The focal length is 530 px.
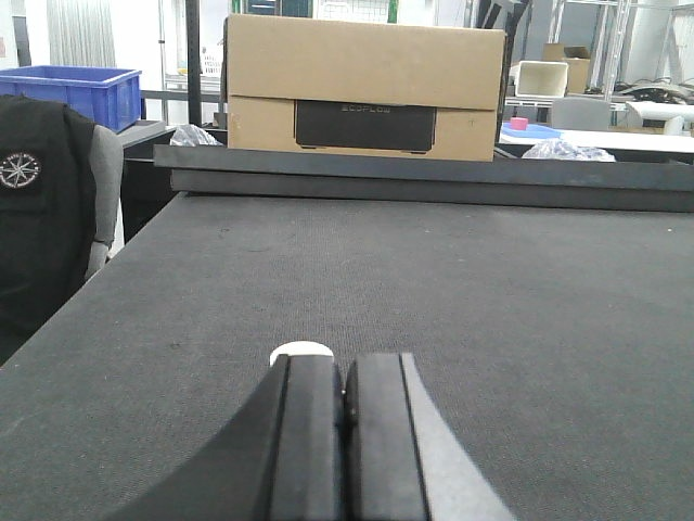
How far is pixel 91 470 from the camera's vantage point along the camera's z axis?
30.9 centimetres

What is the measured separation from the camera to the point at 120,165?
3.410 ft

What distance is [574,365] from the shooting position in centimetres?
44.4

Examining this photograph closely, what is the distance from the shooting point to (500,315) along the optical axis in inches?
20.74

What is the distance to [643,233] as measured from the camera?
0.821 m

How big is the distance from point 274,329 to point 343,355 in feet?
0.235

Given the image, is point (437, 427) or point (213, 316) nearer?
point (437, 427)

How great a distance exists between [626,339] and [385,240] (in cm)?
32.2

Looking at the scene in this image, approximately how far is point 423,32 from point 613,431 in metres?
0.719

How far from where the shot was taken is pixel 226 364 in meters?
0.420

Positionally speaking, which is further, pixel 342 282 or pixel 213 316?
pixel 342 282

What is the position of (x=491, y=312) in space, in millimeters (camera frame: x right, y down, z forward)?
(156, 75, 531)

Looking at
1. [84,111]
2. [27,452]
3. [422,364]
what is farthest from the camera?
[84,111]

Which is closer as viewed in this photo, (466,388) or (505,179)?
(466,388)

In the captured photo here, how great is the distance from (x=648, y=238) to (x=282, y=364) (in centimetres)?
84.1

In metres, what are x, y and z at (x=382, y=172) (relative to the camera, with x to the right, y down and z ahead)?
(0.081, -0.109, 0.904)

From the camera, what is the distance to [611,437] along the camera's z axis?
359 millimetres

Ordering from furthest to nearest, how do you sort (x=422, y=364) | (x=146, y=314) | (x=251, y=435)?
1. (x=146, y=314)
2. (x=422, y=364)
3. (x=251, y=435)

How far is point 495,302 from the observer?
555mm

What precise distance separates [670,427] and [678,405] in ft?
0.111

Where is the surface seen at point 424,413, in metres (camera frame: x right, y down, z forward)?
(0.015, 0.030, 0.090)

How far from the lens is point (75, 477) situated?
30.4 cm

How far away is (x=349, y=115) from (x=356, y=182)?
112 millimetres
